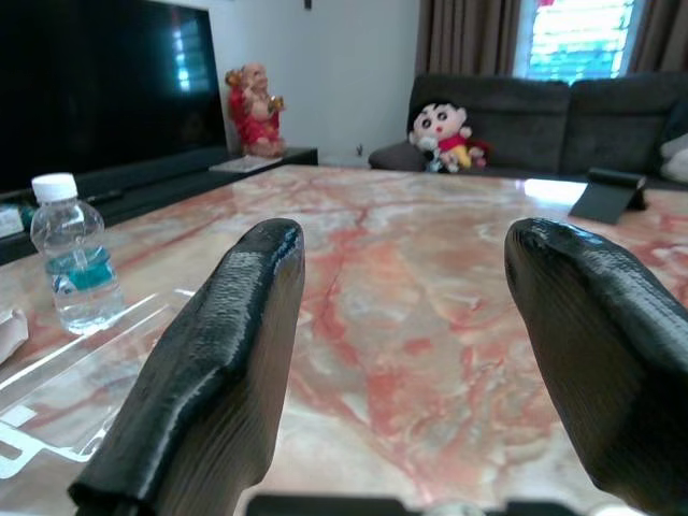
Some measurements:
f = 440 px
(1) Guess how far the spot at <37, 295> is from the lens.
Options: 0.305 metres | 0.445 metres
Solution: 0.445 metres
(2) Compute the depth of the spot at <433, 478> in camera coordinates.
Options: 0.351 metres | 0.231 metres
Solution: 0.231 metres
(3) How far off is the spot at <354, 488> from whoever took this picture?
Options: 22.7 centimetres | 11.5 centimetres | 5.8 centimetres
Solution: 22.7 centimetres
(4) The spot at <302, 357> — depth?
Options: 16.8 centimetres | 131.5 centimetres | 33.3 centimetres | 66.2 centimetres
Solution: 33.3 centimetres
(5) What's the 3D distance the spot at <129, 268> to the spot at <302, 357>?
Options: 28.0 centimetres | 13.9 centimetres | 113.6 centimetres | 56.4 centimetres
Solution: 28.0 centimetres
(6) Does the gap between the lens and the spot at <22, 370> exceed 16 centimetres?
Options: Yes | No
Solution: Yes
